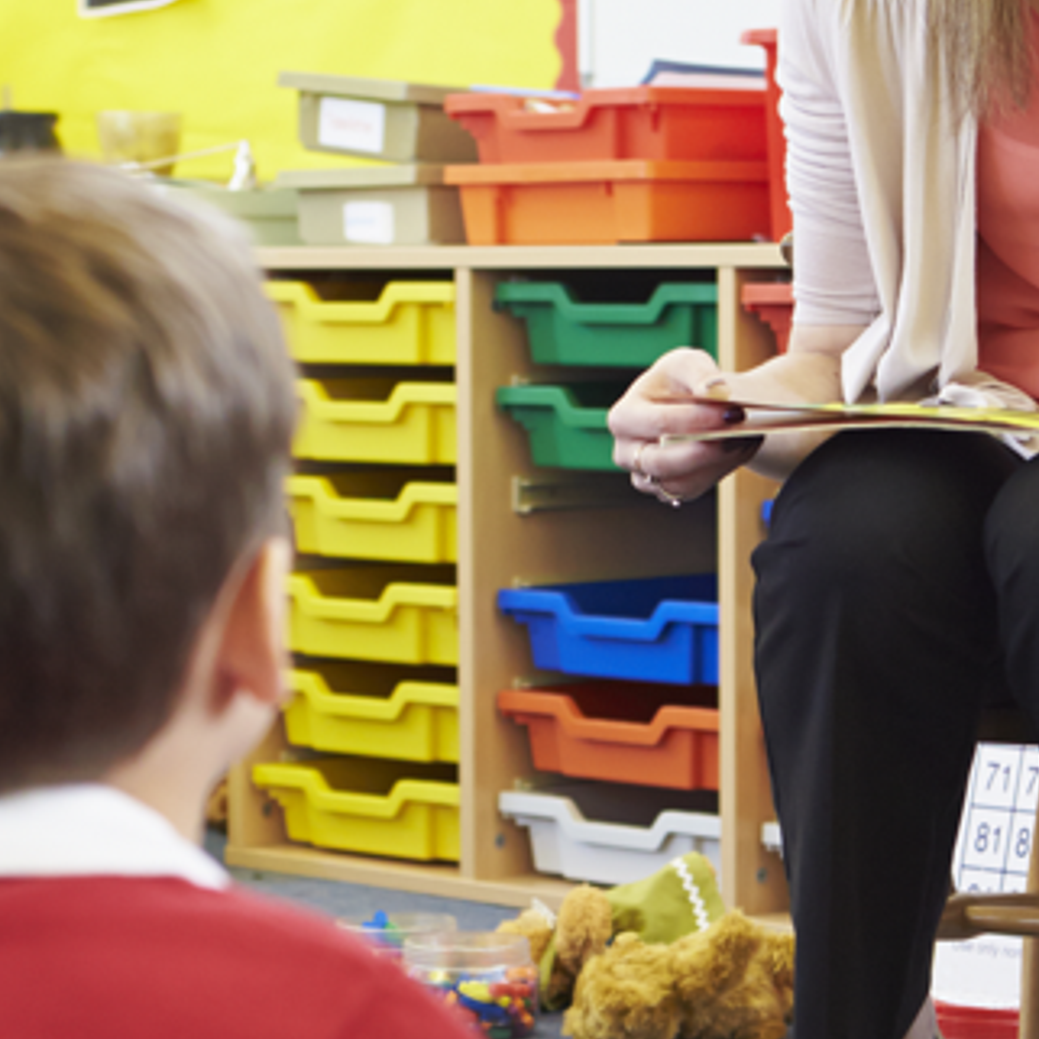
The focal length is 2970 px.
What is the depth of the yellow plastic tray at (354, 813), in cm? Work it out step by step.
Edge pixels: (253, 781), (459, 806)
Real size ≈ 22.7 cm
Size in pixels = √((459 − 253)² + (806 − 781)²) = 208 px
Depth = focal length × real size ÷ size in pixels = 2970 × 22.7 ÷ 208 = 324.1 cm
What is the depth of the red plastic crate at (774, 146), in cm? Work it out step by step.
Edge pixels: (759, 28), (775, 240)
Real size ≈ 19.8 cm
Size in pixels = √((775 − 759)² + (240 − 28)²) = 213 px
Depth = focal length × real size ÷ size in pixels = 2970 × 19.8 ÷ 213 = 276.1 cm
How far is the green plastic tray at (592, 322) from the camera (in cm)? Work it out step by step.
Edge pixels: (494, 303), (716, 306)
Real size ≈ 21.8 cm
Size in pixels = √((716 − 494)² + (306 − 303)²) = 222 px
Depth = focal length × real size ÷ size in pixels = 2970 × 21.8 ÷ 222 = 291.6 cm
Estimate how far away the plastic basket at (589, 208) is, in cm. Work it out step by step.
Edge pixels: (459, 200), (768, 200)
Real size ≈ 29.8 cm
Size in pixels = 768 − 459 = 309 px
Depth = focal length × real size ÷ size in pixels = 2970 × 29.8 ÷ 309 = 286.4 cm
